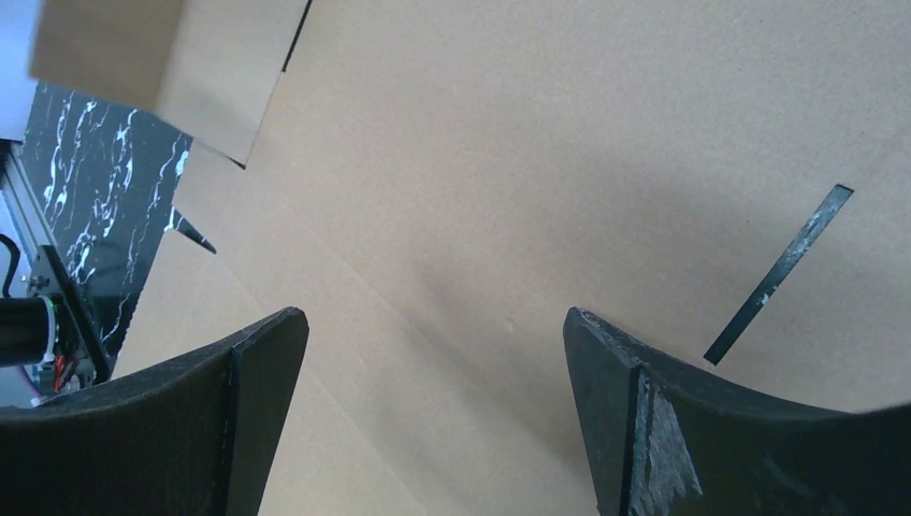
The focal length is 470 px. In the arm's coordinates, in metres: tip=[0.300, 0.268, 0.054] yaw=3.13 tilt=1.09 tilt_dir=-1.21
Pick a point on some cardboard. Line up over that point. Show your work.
Cardboard: pixel (182, 58)
Where the gripper would land: (493, 316)
Offset right in the picture ≈ -0.206 m
Offset up in the picture ≈ 0.161 m
Picture right, in the arm's axes = (cos(yaw), sin(yaw)) = (cos(3.13), sin(3.13)) = (-1.000, 0.012)
Picture up, in the arm's axes = (-sin(yaw), cos(yaw)) = (-0.012, -1.000)
Move = offset right × picture right + offset up × picture up = -0.206 × (-1.000, 0.012) + 0.161 × (-0.012, -1.000) = (0.204, -0.163) m
New position = tip + move = (0.300, 0.268) + (0.204, -0.163) = (0.504, 0.105) m
Distance to move = √(0.204² + (-0.163)²) = 0.261 m
Lined up before the move (within 0.02 m)? 0.261 ≥ 0.02, so no
